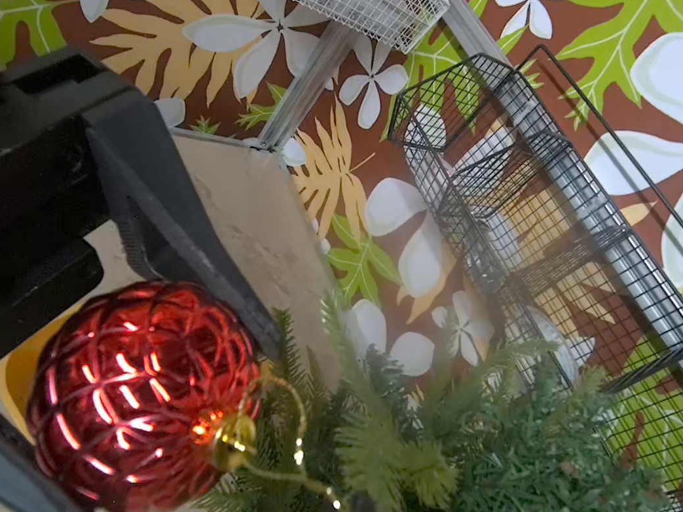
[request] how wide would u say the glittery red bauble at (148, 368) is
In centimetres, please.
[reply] 4.3
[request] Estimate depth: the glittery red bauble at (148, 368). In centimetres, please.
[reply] 9.8
